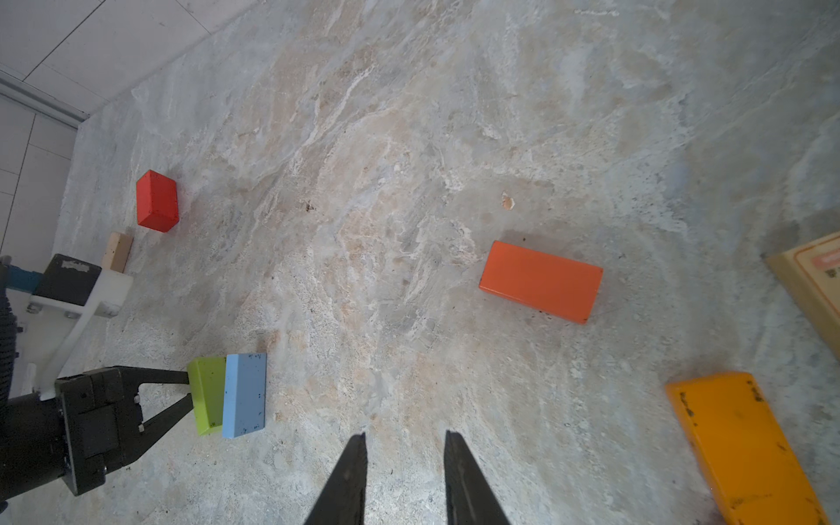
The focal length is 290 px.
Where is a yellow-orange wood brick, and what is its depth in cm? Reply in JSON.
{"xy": [745, 449], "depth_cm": 12.4}
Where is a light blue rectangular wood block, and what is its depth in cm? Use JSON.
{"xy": [244, 394], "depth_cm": 24.1}
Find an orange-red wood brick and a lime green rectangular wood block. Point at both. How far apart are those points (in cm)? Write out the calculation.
Orange-red wood brick: pixel (540, 281), depth ~ 16.8 cm
Lime green rectangular wood block: pixel (207, 395), depth ~ 25.0 cm
Gap in the image plane ~ 26.0 cm
Depth gap = 25.0 - 16.8 = 8.2 cm
Total distance = sqrt(gap in the image plane**2 + depth gap**2) = sqrt(26.0**2 + 8.2**2) = 27.3 cm
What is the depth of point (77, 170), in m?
0.53
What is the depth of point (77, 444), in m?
0.18
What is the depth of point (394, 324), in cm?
21.8
